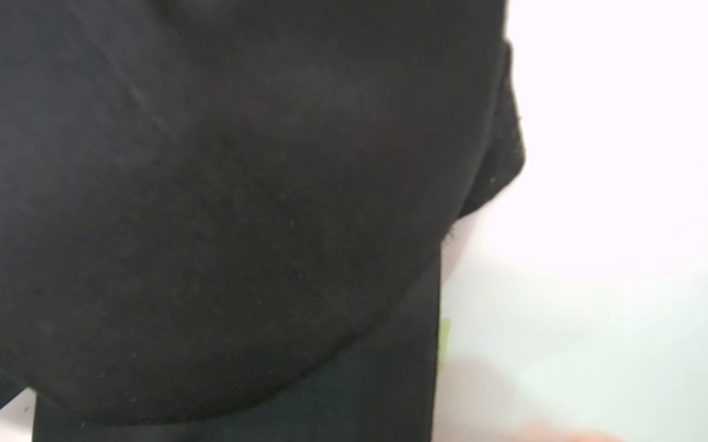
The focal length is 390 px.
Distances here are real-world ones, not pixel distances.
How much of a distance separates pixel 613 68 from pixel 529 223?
0.049 m

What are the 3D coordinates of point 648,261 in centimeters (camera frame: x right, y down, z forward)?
(7.4, 1.1, 12.0)

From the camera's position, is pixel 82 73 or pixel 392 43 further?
pixel 392 43

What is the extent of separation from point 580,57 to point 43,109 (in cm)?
14.8

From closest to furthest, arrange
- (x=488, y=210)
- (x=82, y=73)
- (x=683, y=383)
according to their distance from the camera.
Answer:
1. (x=82, y=73)
2. (x=683, y=383)
3. (x=488, y=210)

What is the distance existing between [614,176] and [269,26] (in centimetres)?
10.7

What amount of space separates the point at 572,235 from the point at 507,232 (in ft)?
0.052

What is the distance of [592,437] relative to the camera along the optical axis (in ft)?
0.355

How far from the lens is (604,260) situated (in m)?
0.122

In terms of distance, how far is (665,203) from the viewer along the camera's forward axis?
4.89 inches

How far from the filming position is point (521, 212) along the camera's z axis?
0.432ft

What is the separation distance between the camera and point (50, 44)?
0.056 meters

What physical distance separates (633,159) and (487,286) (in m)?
0.050

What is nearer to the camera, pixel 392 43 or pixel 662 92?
pixel 392 43

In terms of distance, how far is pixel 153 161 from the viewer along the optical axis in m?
0.062

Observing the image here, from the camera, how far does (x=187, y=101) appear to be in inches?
2.42

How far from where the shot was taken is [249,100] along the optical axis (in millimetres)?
67

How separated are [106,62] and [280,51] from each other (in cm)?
2.8

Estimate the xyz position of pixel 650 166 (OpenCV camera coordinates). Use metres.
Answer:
(0.078, -0.012, 0.128)

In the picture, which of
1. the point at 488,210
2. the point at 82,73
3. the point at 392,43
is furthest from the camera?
the point at 488,210

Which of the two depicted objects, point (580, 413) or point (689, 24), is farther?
point (689, 24)

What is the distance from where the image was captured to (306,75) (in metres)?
0.073

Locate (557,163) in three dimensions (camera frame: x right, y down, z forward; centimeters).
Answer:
(5.8, -1.5, 13.4)
